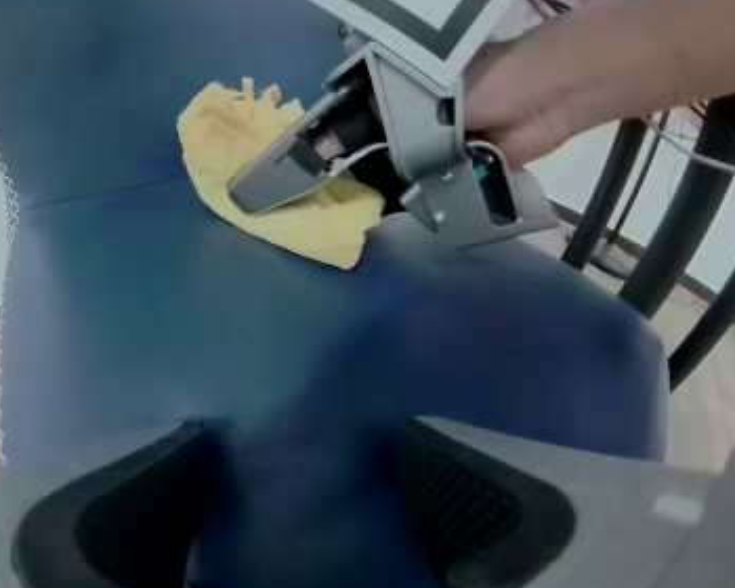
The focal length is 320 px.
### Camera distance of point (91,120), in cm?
16.0 cm

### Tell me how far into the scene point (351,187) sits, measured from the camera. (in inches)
7.1 in

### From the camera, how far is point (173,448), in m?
0.066 m

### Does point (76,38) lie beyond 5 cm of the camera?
yep

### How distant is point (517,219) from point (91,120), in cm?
29.2 cm

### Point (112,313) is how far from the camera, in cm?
12.6 cm

